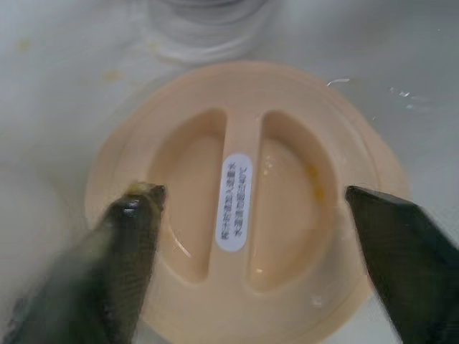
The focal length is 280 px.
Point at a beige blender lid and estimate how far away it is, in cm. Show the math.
Pixel: (244, 201)
Edge pixels: (153, 95), (340, 324)
Span in pixels = √((340 − 153)² + (324 − 95)²) = 296 px
Real span ≈ 12.4 cm
Distance from the camera = focal length × real span ÷ span in pixels = 280 × 12.4 ÷ 296 = 11.7 cm
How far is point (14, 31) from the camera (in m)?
0.185
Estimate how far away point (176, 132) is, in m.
0.128
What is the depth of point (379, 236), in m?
0.080
